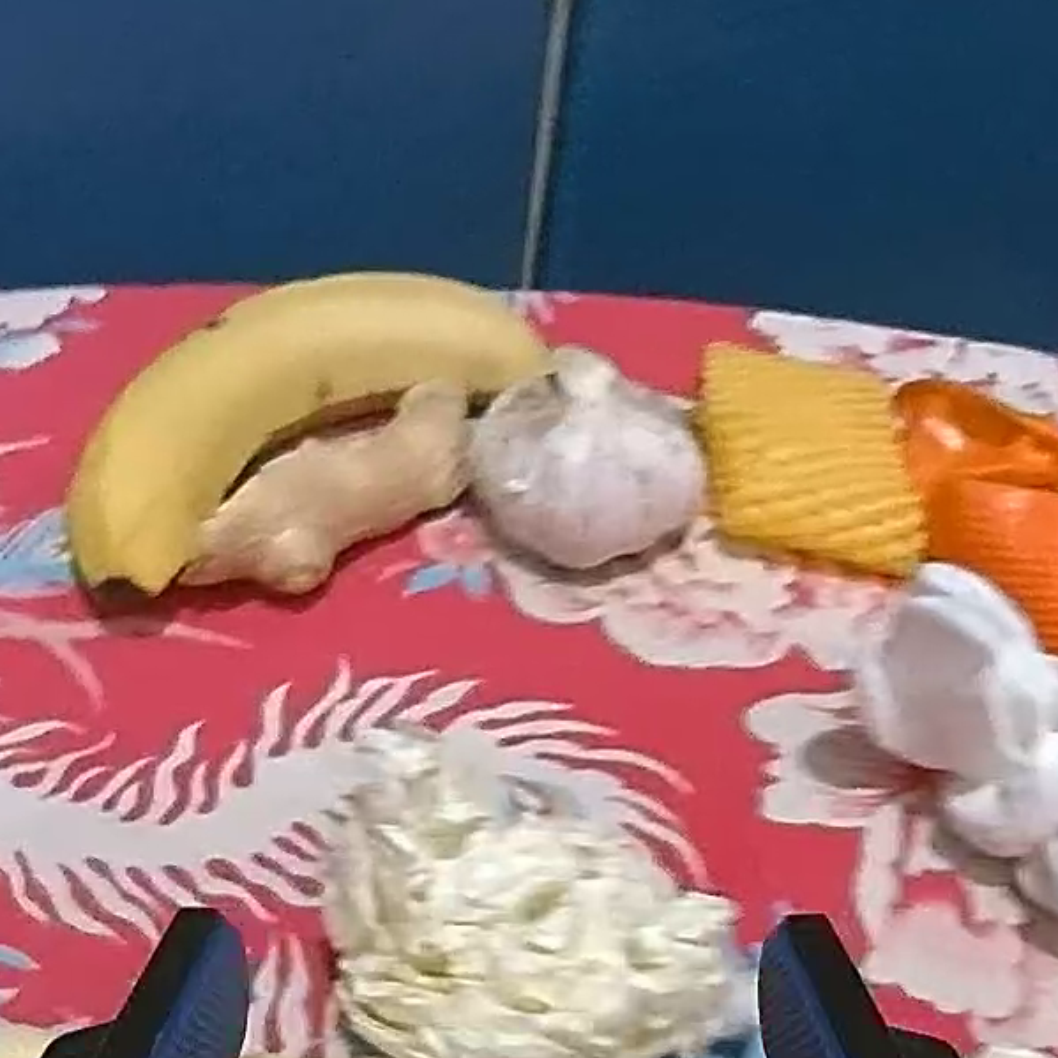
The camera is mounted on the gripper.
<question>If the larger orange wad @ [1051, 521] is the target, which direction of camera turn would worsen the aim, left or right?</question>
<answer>left</answer>
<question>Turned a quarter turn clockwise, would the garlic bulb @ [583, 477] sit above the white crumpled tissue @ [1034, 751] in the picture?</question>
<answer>yes</answer>
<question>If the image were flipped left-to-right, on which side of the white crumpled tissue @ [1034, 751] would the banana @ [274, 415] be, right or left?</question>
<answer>right</answer>
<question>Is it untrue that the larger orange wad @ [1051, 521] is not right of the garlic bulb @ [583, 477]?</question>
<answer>yes</answer>
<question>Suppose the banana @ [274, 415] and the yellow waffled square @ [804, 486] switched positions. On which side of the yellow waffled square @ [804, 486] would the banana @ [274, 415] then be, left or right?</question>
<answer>right</answer>
